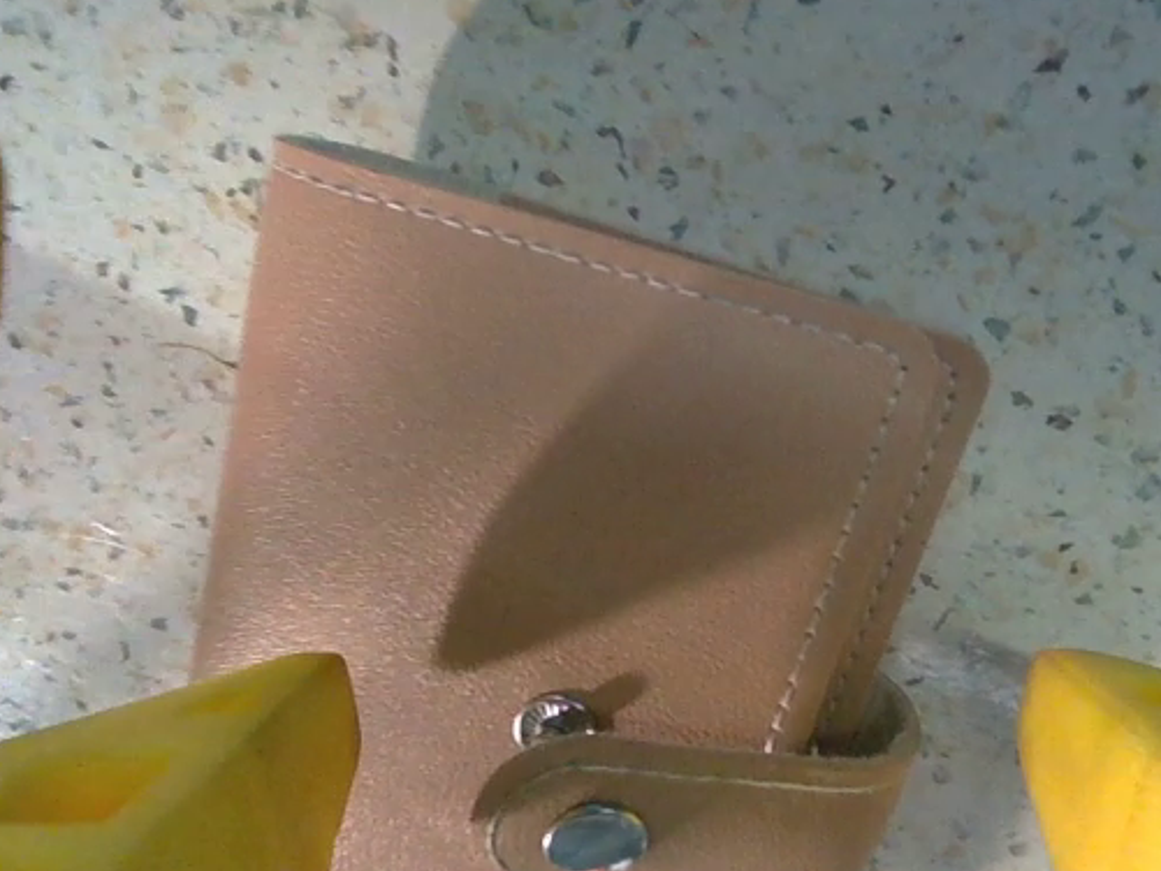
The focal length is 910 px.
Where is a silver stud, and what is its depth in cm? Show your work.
Position in the image: (601, 839)
Edge pixels: (543, 842), (647, 842)
Span in pixels = 647 - 543 = 104 px
True span ~ 1.0 cm
Depth = focal length * true span / span in pixels = 910 * 1.0 / 104 = 8.8 cm
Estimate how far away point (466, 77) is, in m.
0.104
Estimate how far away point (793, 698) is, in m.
0.092
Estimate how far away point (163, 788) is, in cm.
6.5
